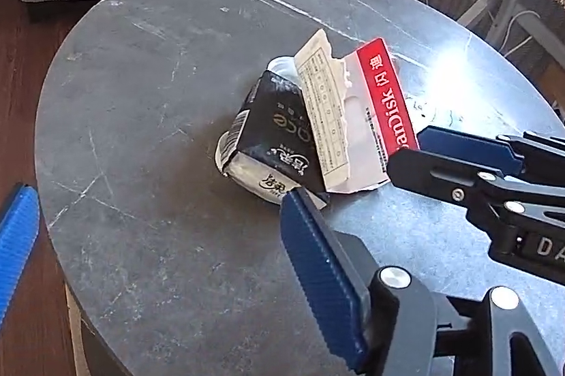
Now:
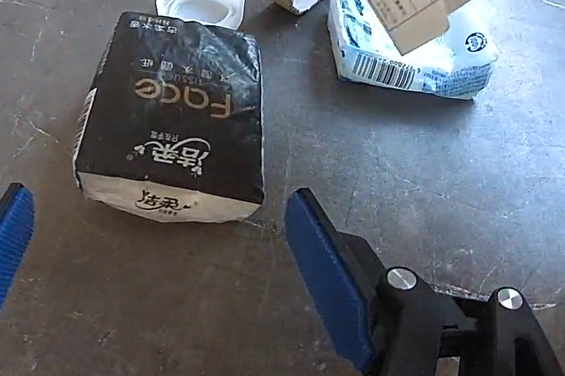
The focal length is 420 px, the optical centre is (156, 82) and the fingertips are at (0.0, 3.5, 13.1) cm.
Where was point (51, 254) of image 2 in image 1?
[184, 209]
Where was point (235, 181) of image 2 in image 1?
[319, 185]
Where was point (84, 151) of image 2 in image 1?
[242, 143]
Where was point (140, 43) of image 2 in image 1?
[277, 93]
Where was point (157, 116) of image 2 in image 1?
[283, 137]
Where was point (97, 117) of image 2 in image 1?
[249, 128]
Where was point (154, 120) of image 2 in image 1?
[281, 139]
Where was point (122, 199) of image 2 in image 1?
[253, 177]
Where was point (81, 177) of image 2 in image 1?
[238, 156]
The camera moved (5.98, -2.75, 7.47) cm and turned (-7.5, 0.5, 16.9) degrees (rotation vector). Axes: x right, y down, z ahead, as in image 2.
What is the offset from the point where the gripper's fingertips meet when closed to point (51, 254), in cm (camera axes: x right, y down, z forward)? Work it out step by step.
In image 1: (184, 209)
Lens distortion: too large to triangulate
Depth ~ 12.6 cm
Right of the camera ~ -3.4 cm
Down from the camera ~ 5.6 cm
Offset = (right, down, depth) - fingertips = (-3.4, 5.6, 12.6) - (0.0, 3.5, 13.1) = (-3.4, 2.1, -0.5) cm
Would closing now pinch that exact spot? no
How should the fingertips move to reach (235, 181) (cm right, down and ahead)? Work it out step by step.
In image 1: (319, 185)
Lens distortion: large, but it has little effect on this depth
With the camera's turn undone = (319, 185) rotated by (7.5, -0.5, -16.9) degrees = (327, 79)
Parallax in y = 79 - 181 = -102 px
Pixels from centre = 79 - 82 = -3 px
Depth = (focal length * move down - pixels from centre * move ahead) / parallax = (420 * (-2.75) - (-3) * 7.47) / (-102) = (-1155 - (-22.41)) / (-102) = -1132.59 / (-102) = 11.1 cm
Right of the camera = (x - centre x) * depth / focal length = (235 - 156) * 11.1 / 420 = 2.1 cm
Down from the camera = (y - centre y) * depth / focal length = (181 - 82) * 11.1 / 420 = 2.6 cm
Offset = (right, down, depth) - fingertips = (2.1, 2.6, 11.1) - (0.0, 3.5, 13.1) = (2.1, -0.9, -2.0) cm
Would closing now pinch that exact spot? maybe
